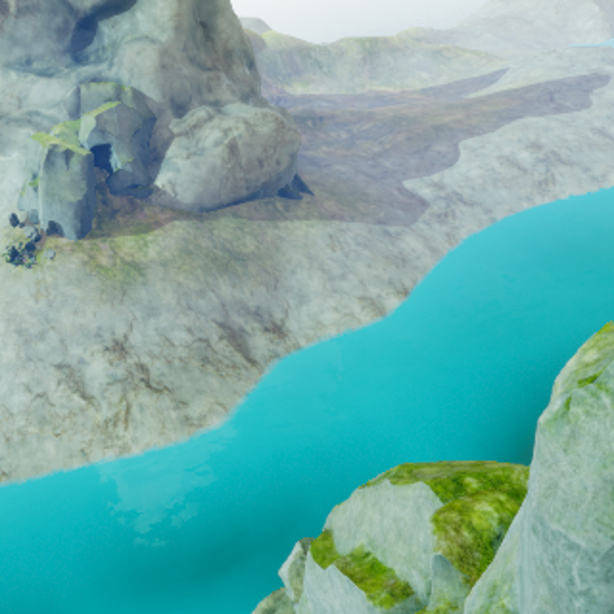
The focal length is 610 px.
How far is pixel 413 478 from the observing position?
1017cm

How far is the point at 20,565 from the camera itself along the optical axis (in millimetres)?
21807

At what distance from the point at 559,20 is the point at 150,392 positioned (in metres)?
78.5

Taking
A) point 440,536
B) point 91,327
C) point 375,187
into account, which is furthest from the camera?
point 375,187

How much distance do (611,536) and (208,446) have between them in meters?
23.7

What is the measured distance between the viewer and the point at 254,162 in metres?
33.6

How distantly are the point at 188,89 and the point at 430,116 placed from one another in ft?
70.5

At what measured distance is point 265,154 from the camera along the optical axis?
34.1m

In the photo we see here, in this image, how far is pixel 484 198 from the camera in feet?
137

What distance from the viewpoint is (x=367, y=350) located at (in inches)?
1193

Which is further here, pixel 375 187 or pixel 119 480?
pixel 375 187

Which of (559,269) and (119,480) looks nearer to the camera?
(119,480)

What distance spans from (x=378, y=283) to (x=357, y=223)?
14.6 ft

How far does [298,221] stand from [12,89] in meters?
17.8

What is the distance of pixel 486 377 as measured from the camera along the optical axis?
29.5 m

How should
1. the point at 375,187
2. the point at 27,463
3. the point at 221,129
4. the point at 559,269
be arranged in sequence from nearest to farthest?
the point at 27,463 < the point at 221,129 < the point at 559,269 < the point at 375,187

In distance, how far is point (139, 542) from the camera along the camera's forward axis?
76.7ft

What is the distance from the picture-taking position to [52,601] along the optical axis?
2116 centimetres

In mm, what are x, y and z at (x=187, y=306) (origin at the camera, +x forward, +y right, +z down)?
(28895, -5803, 44)

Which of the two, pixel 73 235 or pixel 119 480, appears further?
pixel 73 235

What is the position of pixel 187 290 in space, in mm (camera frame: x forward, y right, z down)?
(29303, -5872, -685)

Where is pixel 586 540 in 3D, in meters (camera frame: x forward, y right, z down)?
(2.76, 1.20, 1.03)

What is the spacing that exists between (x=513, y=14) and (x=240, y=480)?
79519 millimetres
